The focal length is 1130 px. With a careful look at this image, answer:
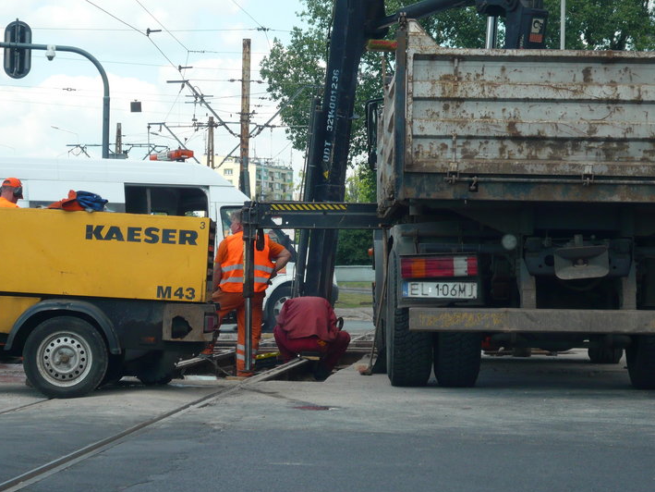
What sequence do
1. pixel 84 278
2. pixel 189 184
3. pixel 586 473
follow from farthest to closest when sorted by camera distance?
pixel 189 184, pixel 84 278, pixel 586 473

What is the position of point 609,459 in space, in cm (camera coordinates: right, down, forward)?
(150, 114, 604)

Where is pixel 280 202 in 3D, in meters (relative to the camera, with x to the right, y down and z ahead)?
(-0.45, -0.42, 10.78)

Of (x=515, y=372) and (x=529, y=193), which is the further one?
(x=515, y=372)

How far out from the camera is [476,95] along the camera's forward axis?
8.63 meters

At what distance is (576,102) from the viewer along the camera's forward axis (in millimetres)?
8609

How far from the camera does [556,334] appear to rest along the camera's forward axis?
9.18m

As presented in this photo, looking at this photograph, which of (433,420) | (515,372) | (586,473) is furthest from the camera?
(515,372)

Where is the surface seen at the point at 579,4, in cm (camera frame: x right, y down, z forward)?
(926, -887, 4154)

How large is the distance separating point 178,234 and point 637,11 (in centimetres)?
3672

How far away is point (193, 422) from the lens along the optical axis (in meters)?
7.40

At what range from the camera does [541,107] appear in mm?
8620

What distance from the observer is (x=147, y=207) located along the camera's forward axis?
706 inches

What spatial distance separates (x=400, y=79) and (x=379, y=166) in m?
2.72

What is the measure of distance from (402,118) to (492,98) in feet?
2.34

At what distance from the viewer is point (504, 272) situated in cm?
908

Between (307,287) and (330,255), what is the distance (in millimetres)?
487

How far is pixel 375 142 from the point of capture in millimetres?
12201

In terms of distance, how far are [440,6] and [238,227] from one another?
365cm

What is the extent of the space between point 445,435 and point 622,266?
8.74 ft

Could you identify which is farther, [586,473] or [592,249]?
[592,249]

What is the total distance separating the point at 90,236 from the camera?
352 inches

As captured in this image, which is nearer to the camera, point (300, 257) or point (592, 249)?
point (592, 249)
